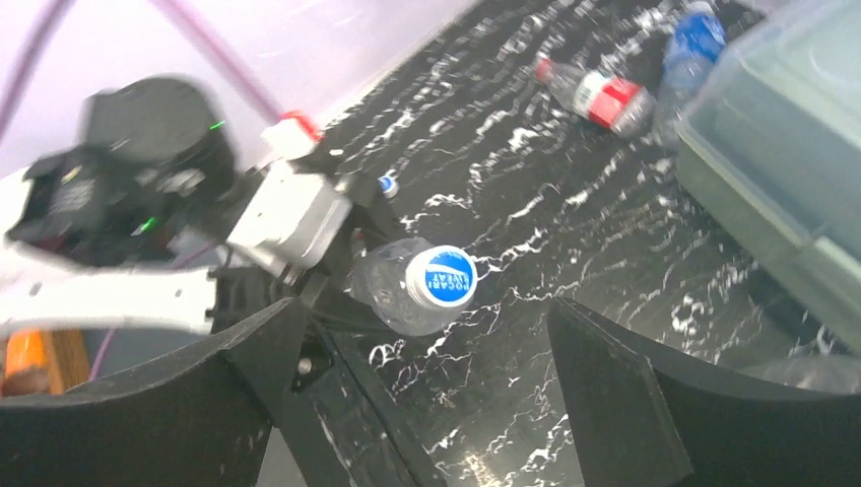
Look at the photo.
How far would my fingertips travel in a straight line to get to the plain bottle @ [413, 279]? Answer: Around 0.066 m.
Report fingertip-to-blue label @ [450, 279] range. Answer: Around 0.058 m.
